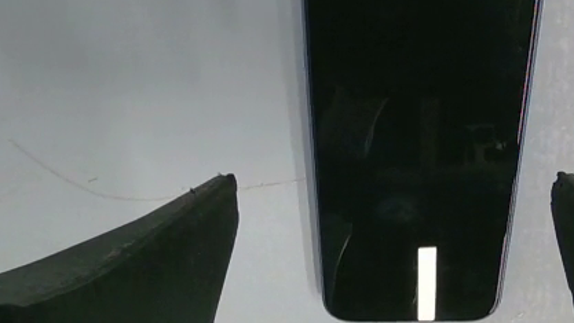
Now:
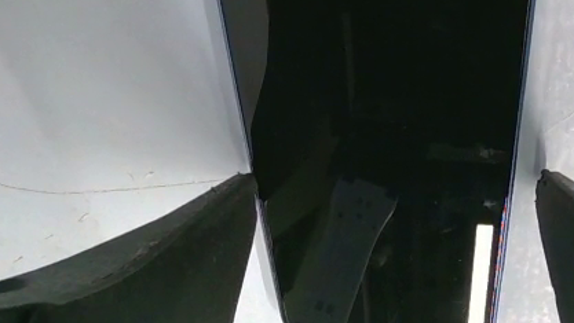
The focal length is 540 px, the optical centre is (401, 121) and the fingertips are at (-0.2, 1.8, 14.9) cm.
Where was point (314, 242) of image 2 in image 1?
[356, 228]
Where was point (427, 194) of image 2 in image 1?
[451, 181]
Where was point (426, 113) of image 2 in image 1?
[454, 115]
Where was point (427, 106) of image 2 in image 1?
[456, 110]
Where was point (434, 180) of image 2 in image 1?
[457, 170]
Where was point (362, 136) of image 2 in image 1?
[402, 135]
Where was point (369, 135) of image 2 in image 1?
[408, 134]
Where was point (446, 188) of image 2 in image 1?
[466, 176]
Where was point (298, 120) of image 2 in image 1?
[353, 125]
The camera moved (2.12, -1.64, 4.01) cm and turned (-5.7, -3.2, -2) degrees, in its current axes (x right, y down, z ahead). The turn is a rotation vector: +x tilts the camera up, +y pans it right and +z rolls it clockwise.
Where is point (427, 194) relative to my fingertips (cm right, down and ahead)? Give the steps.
Same point in image 1: (451, 181)
Lens distortion: small
Without the rotation = (451, 181) rotated by (5.7, 3.2, 2) degrees = (480, 129)
Parallax in y = 129 − 194 = -65 px
Pixels from centre = 129 − 121 = 8 px
Depth = (focal length × move down − pixels from centre × move ahead) / parallax = (540 × (-1.64) − 8 × 4.01) / (-65) = (-885.6 − 32.08) / (-65) = -917.68 / (-65) = 14.1 cm
Right of the camera = (x − centre x) × depth / focal length = (427 − 401) × 14.1 / 540 = 0.7 cm
Down from the camera = (y − centre y) × depth / focal length = (194 − 121) × 14.1 / 540 = 1.9 cm
From the fingertips = (right, down, depth) − fingertips = (0.7, 1.9, 14.1) − (-0.2, 1.8, 14.9) = (0.9, 0.1, -0.8) cm
Would closing now pinch that exact spot? yes
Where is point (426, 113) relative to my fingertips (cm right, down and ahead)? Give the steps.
Same point in image 1: (454, 115)
Lens distortion: small
Without the rotation = (454, 115) rotated by (5.7, 3.2, 2) degrees = (486, 63)
Parallax in x = 486 − 426 = 60 px
Pixels from centre = 486 − 401 = 85 px
Depth = (focal length × move right − pixels from centre × move ahead) / parallax = (540 × 2.12 − 85 × 4.01) / 60 = (1144.8 − 340.85) / 60 = 803.95 / 60 = 13.4 cm
Right of the camera = (x − centre x) × depth / focal length = (426 − 401) × 13.4 / 540 = 0.6 cm
Down from the camera = (y − centre y) × depth / focal length = (113 − 121) × 13.4 / 540 = -0.2 cm
From the fingertips = (right, down, depth) − fingertips = (0.6, -0.2, 13.4) − (-0.2, 1.8, 14.9) = (0.8, -2.0, -1.5) cm
Would closing now pinch that exact spot? no
